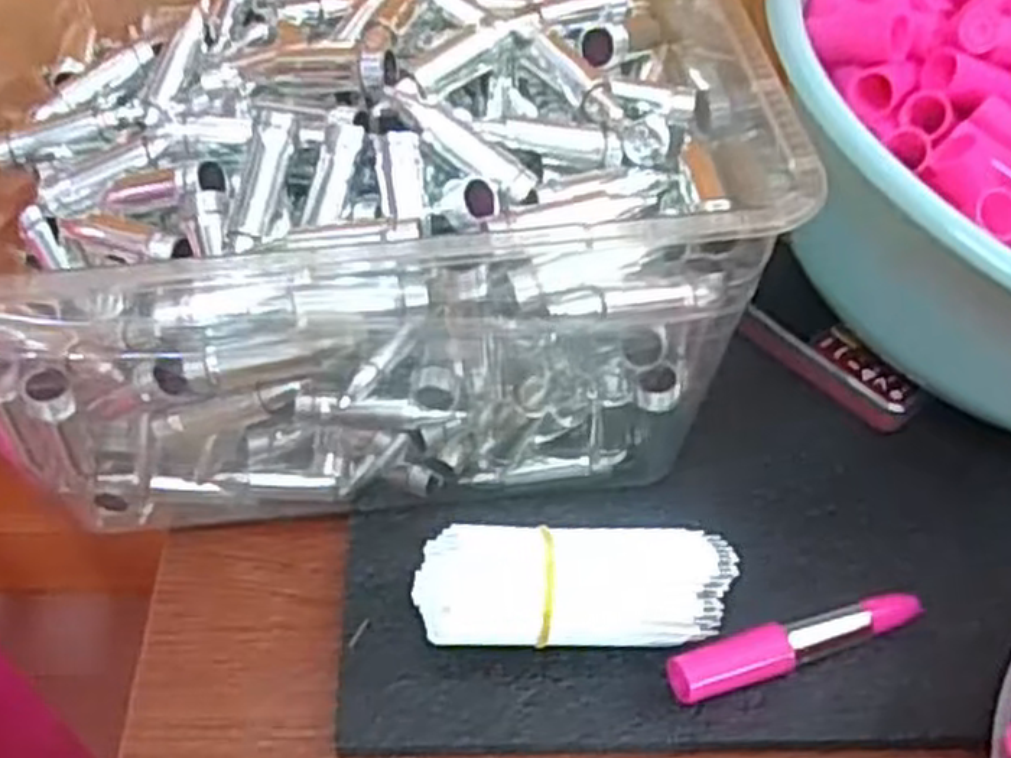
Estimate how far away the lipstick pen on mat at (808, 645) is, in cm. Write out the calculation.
Edge pixels: (668, 685), (919, 601)
Physical size ≈ 9.7 cm
Size in pixels = √((919 - 668)² + (685 - 601)²) = 265 px
Focal length ≈ 1050 px
Distance from the camera = focal length · physical size / size in pixels = 1050 · 9.7 / 265 = 38.4 cm
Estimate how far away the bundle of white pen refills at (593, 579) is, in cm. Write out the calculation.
Edge pixels: (412, 583), (731, 589)
Physical size ≈ 11.6 cm
Size in pixels = √((731 - 412)² + (589 - 583)²) = 319 px
Distance from the camera = focal length · physical size / size in pixels = 1050 · 11.6 / 319 = 38.2 cm
